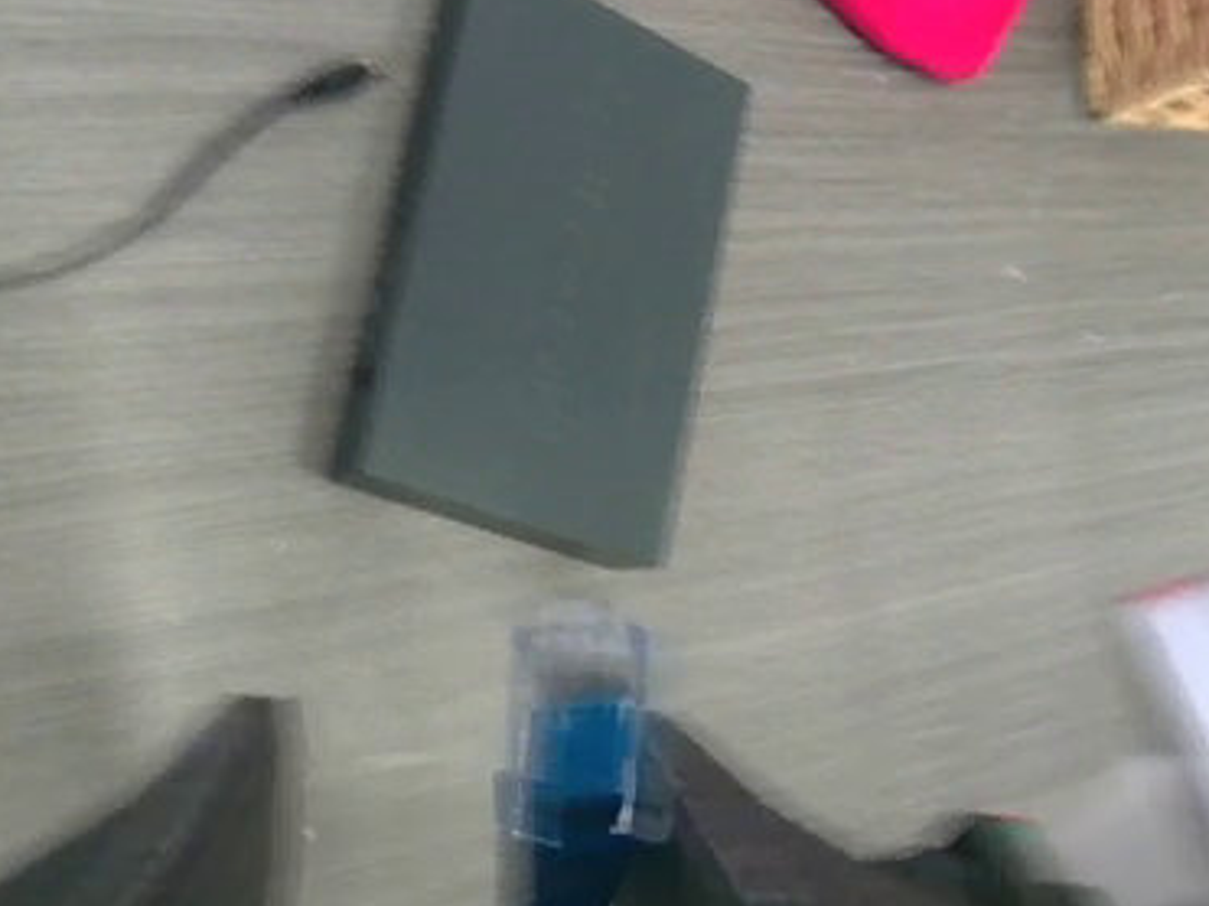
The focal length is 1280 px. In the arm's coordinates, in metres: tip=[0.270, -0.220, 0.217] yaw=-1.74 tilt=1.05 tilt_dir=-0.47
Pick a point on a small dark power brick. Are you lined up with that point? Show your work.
Small dark power brick: at (539, 311)
Spot straight below the gripper: (453, 737)
Offset right in the image: about 0.113 m
Offset up in the image: about 0.116 m
Image right, in the arm's axes = (cos(yaw), sin(yaw)) = (cos(-1.74), sin(-1.74)) = (-0.168, -0.986)
Image up, in the arm's axes = (-sin(yaw), cos(yaw)) = (0.986, -0.168)
Move = offset right * image right + offset up * image up = 0.113 * (-0.168, -0.986) + 0.116 * (0.986, -0.168) = (0.095, -0.131) m
New position = tip + move = (0.270, -0.220) + (0.095, -0.131) = (0.365, -0.351) m
Distance to move = sqrt(0.095^2 + (-0.131)^2) = 0.162 m
Lined up (within 0.02 m)? 0.162 >= 0.02, so no
